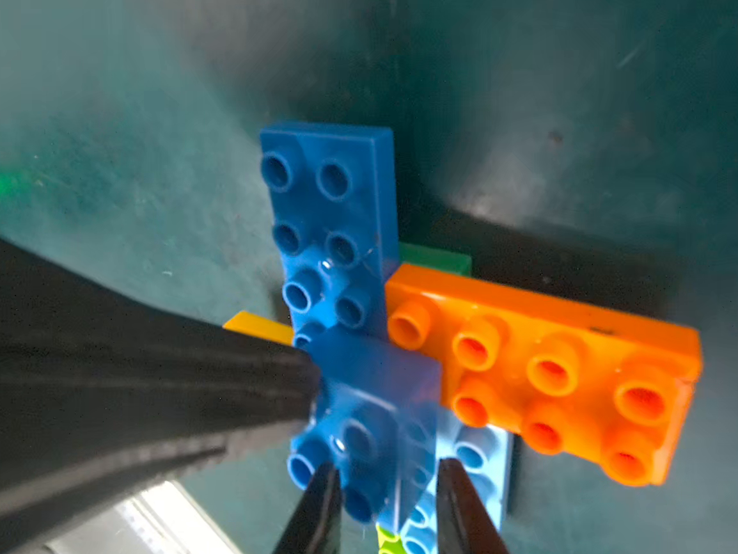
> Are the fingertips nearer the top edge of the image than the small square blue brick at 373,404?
No.
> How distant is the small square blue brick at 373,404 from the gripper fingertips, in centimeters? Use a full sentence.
Distance from the claw tips to the small square blue brick at 373,404 is estimated at 2 centimeters.
